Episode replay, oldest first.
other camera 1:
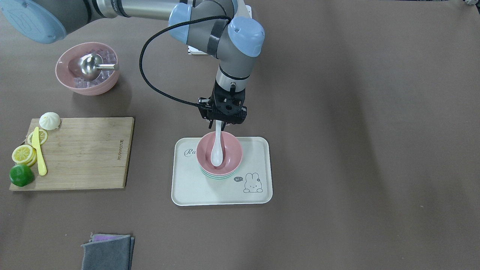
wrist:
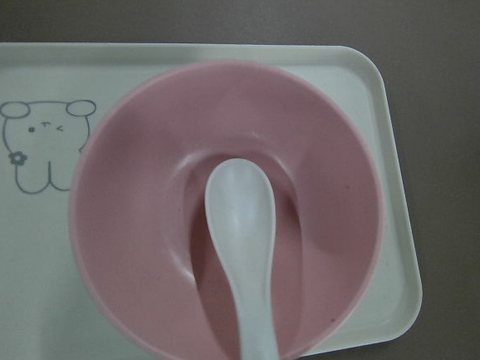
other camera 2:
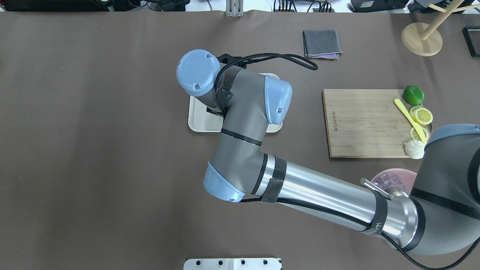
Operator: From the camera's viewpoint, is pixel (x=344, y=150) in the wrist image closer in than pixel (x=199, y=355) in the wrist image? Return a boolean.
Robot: False
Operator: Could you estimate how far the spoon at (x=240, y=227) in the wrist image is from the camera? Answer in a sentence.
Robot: The estimated depth of the spoon at (x=240, y=227) in the wrist image from the camera is 20.3 cm.
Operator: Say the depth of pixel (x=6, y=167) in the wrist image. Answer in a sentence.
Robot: Pixel (x=6, y=167) in the wrist image is at a depth of 24.0 cm.
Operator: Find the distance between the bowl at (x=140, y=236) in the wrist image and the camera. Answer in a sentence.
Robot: The distance from the camera to the bowl at (x=140, y=236) in the wrist image is 20.1 cm.
